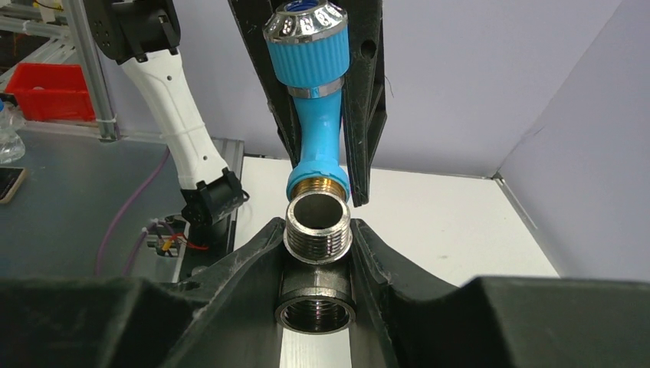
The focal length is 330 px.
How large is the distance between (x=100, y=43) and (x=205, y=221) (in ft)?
0.912

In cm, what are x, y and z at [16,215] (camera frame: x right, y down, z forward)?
(-52.4, 5.6, 56.0)

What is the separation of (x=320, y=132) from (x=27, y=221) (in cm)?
64.8

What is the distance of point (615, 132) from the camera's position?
26.19 inches

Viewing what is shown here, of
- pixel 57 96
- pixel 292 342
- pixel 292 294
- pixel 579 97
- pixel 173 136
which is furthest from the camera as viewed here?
pixel 579 97

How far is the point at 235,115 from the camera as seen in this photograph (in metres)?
0.768

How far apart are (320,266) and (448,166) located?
3.067ft

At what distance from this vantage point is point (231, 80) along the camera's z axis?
0.708 meters

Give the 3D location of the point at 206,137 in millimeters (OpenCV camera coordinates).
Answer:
(-171, -66, 488)

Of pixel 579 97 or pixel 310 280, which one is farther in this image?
pixel 579 97

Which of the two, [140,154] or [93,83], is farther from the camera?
[140,154]

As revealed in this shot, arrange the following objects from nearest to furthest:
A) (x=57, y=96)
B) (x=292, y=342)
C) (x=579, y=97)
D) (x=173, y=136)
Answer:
(x=173, y=136), (x=292, y=342), (x=57, y=96), (x=579, y=97)

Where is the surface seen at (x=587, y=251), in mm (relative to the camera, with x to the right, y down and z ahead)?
(568, 149, 700)

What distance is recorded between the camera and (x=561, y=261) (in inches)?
29.59

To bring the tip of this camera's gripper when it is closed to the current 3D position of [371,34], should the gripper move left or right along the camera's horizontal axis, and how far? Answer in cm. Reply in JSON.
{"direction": "right", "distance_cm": 2.6}

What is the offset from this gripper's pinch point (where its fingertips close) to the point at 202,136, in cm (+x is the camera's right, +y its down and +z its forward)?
(-17.3, -8.6, 33.3)

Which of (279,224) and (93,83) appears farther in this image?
(93,83)

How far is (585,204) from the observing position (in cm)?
71.4

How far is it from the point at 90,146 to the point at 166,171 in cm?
17.9

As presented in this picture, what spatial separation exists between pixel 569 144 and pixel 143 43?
88.0 cm

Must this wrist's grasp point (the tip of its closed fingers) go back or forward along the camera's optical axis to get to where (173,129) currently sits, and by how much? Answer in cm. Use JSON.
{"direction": "forward", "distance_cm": 30.8}

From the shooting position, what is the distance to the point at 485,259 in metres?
0.705

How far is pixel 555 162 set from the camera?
0.797 meters

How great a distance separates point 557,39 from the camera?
2.362ft

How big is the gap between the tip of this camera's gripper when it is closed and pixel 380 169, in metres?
0.726

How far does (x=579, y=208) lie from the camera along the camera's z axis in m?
0.729

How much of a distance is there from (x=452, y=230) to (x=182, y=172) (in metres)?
0.581
